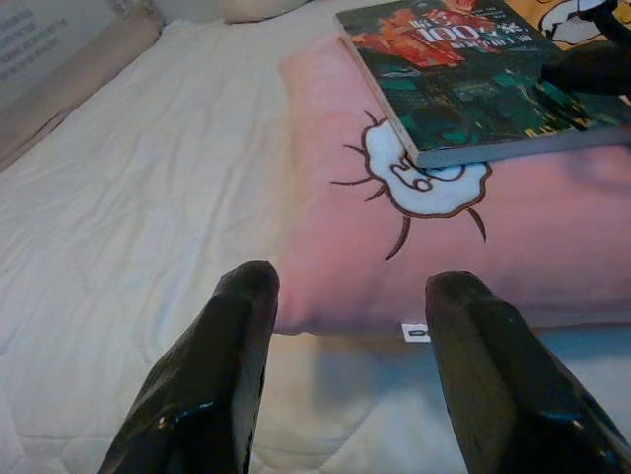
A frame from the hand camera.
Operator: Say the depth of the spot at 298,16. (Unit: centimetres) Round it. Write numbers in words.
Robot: Eighty-six centimetres
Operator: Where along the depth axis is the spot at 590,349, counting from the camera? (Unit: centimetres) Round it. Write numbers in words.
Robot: Twenty-four centimetres
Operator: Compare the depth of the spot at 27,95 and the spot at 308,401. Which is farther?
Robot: The spot at 27,95
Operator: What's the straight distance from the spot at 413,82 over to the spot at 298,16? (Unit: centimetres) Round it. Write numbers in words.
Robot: Seventy-two centimetres
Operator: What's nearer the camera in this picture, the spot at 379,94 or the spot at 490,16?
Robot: The spot at 379,94
